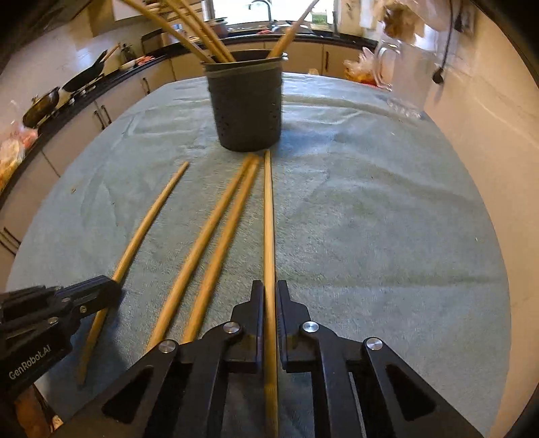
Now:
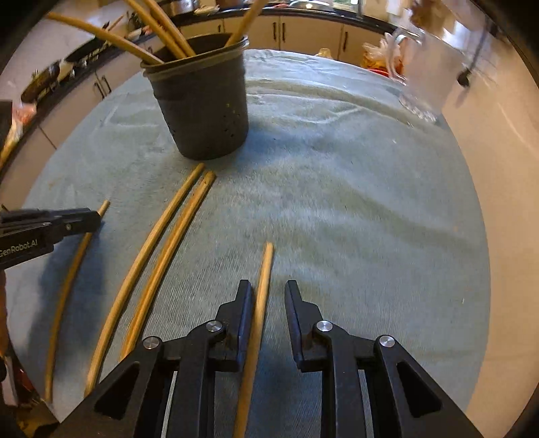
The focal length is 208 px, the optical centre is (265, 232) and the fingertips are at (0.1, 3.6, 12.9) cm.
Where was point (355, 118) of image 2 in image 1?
[360, 119]
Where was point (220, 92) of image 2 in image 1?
[265, 93]
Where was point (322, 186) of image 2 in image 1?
[351, 164]
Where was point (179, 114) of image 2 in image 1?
[231, 109]
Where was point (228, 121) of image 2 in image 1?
[272, 116]
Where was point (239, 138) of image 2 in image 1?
[277, 134]
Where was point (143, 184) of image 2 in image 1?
[192, 172]
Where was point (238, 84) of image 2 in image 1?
[277, 89]
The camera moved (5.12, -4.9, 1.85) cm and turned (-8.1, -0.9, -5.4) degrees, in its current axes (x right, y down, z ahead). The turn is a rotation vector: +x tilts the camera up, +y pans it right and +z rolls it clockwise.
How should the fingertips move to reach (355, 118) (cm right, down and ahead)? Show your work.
Match in image 1: (360, 119)
Lens distortion: too large to triangulate
Depth ≈ 20.3 cm
Right of the camera ≈ 10.8 cm
Down from the camera ≈ -13.6 cm
Offset = (right, down, depth) − fingertips = (10.8, -13.6, 20.3) − (0.1, 3.6, 12.9) = (10.7, -17.2, 7.4) cm
Between the fingers? no
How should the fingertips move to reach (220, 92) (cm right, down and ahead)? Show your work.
Match in image 1: (265, 93)
Lens distortion: too large to triangulate
Depth ≈ 12.1 cm
Right of the camera ≈ -3.2 cm
Down from the camera ≈ -10.0 cm
Offset = (right, down, depth) − fingertips = (-3.2, -10.0, 12.1) − (0.1, 3.6, 12.9) = (-3.3, -13.6, -0.8) cm
Between the fingers? no
